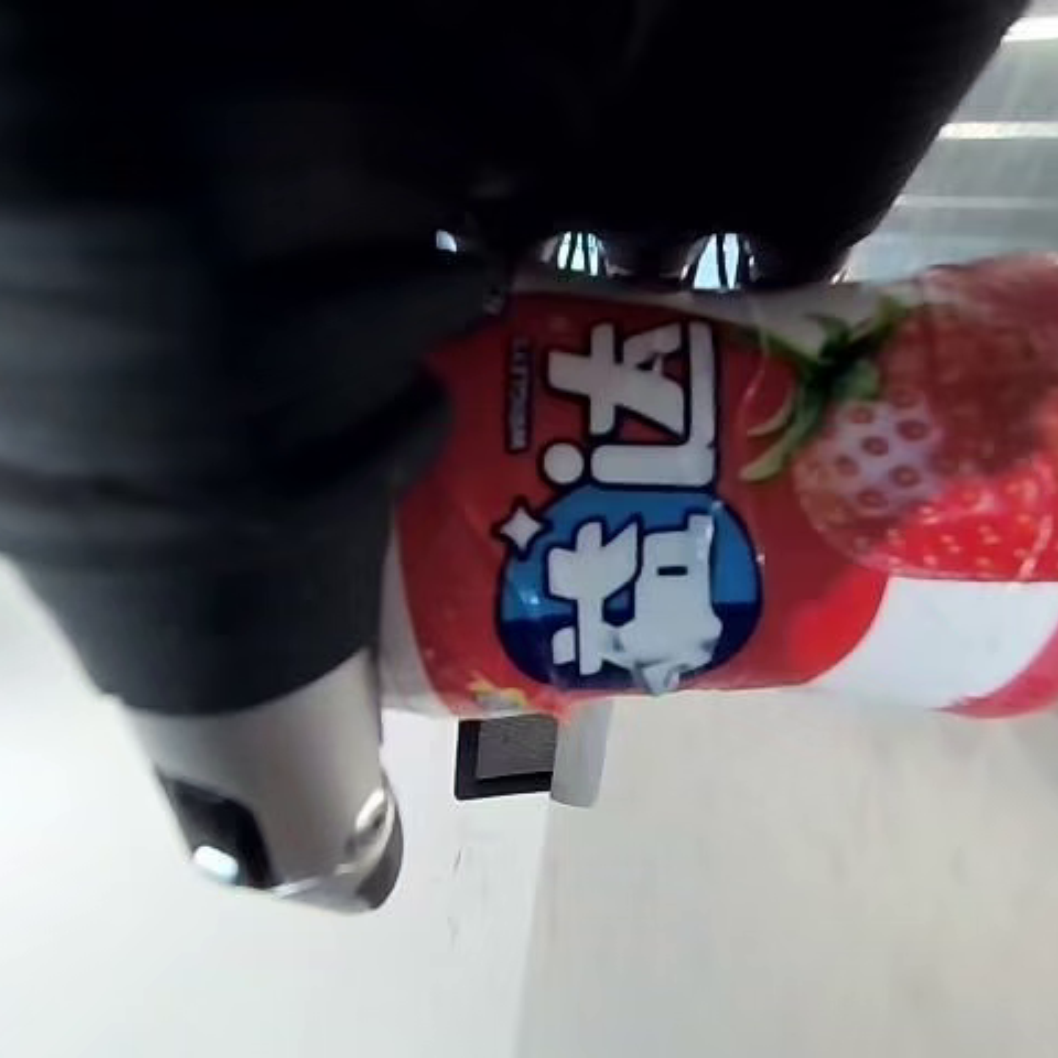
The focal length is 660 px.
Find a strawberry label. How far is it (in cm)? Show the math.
Pixel: (803, 486)
Edge pixels: (776, 685), (778, 297)
Size in pixels = sqrt((778 - 776)^2 + (685 - 297)^2) = 388 px
Actual size: about 4.9 cm
Distance from the camera = focal length * actual size / size in pixels = 660 * 4.9 / 388 = 8.3 cm
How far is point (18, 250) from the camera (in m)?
0.043
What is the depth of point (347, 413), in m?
0.059
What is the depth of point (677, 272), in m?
0.097
